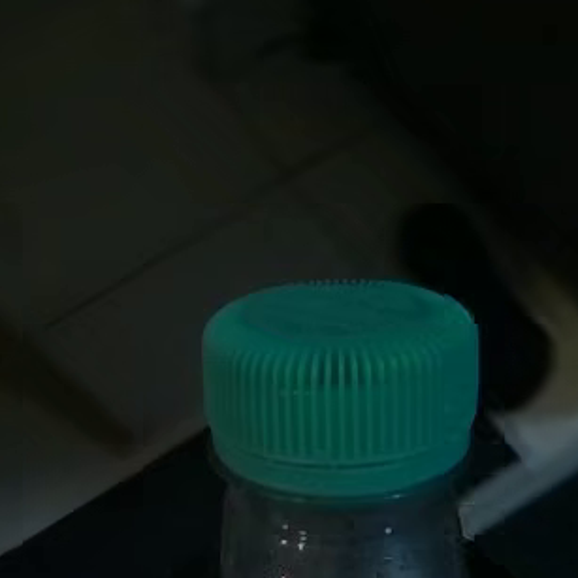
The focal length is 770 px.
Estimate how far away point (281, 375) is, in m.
0.071
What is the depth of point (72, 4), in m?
0.856
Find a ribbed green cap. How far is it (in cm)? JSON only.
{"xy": [343, 385], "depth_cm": 7.0}
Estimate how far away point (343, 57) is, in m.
0.824
